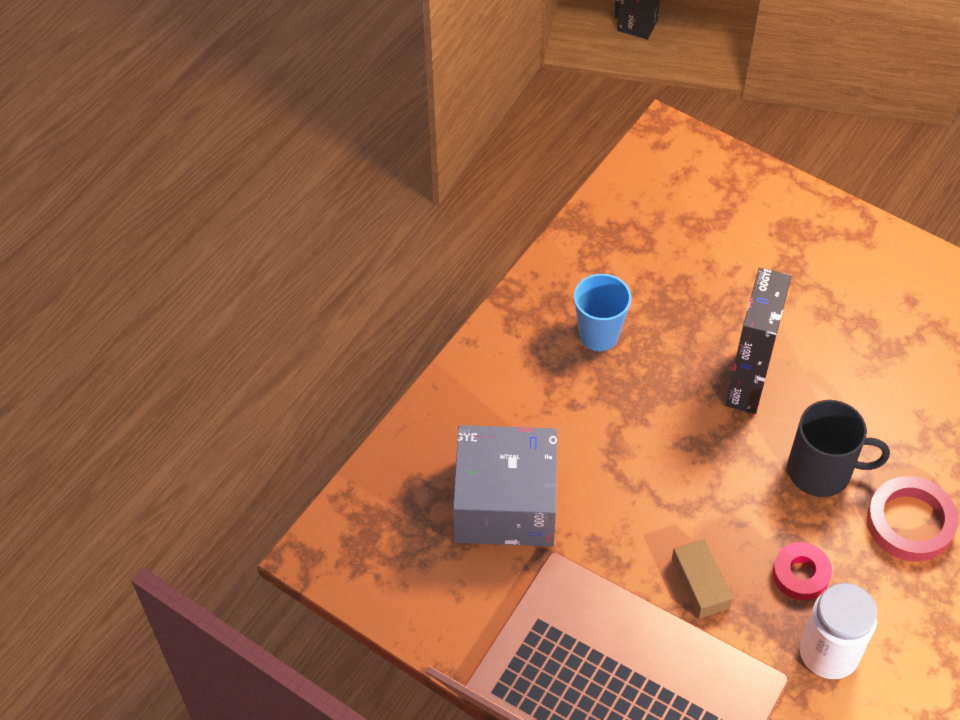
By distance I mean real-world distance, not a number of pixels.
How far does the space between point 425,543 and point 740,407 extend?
0.456 meters

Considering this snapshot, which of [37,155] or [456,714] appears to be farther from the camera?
[37,155]

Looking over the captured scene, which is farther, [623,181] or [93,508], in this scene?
[93,508]

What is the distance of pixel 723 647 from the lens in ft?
6.296

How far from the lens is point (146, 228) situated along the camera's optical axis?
3240 mm

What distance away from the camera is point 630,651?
191.7 cm

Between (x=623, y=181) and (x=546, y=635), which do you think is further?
(x=623, y=181)

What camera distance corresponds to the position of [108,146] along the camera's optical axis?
11.032ft

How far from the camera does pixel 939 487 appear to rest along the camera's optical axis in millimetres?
2024

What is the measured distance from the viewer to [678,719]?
6.130 ft

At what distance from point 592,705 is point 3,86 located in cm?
220.3

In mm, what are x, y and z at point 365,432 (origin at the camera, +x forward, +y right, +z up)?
(2967, -212, -134)

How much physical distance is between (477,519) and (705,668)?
326 mm

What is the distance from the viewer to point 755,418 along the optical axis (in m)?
2.111

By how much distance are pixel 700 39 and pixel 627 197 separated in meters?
1.293

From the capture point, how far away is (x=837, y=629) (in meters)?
1.809

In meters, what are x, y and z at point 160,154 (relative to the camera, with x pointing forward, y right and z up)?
(3.349, -0.669, 0.430)

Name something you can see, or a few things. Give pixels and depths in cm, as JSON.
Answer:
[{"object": "jar", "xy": [838, 630], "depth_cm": 180.8}]
